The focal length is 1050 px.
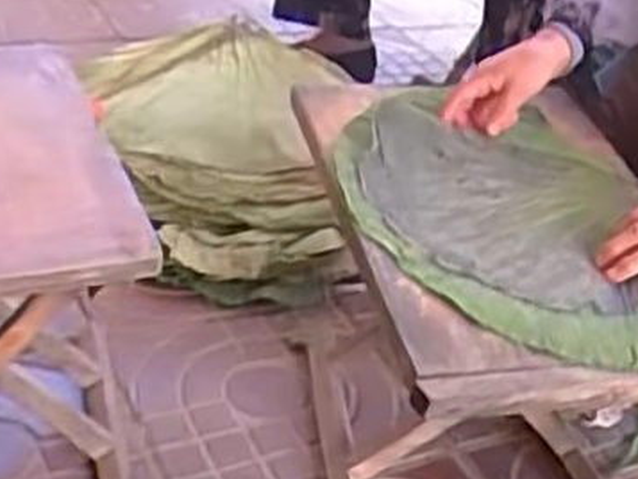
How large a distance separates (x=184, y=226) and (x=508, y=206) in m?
0.528

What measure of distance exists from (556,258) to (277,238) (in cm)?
50.9

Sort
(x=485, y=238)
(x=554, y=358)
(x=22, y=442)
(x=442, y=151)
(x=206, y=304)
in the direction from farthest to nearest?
(x=206, y=304) → (x=22, y=442) → (x=442, y=151) → (x=485, y=238) → (x=554, y=358)

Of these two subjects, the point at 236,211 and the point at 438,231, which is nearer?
the point at 438,231

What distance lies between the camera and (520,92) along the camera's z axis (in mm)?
1038

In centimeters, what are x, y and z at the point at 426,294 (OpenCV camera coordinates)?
(8.6, 4.4, 84.3)

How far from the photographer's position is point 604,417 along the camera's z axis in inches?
48.15

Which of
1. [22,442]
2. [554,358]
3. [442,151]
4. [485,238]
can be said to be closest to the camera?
[554,358]

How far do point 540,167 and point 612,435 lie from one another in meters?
0.364

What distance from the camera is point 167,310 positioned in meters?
1.325

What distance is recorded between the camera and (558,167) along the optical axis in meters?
1.032

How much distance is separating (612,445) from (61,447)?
0.602 meters

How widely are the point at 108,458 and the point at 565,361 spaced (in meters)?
0.490

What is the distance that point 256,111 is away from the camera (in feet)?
4.590

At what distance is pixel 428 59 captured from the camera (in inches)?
83.17

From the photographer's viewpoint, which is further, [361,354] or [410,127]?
[361,354]

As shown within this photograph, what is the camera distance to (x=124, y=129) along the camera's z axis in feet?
4.490

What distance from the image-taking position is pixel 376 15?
248.3 centimetres

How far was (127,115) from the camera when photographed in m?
1.372

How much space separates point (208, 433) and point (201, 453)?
25 mm

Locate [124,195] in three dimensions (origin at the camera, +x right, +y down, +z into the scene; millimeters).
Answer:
(-160, -36, 875)

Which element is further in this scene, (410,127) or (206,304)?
(206,304)

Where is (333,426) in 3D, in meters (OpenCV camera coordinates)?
(0.016, 0.200, 1.136)
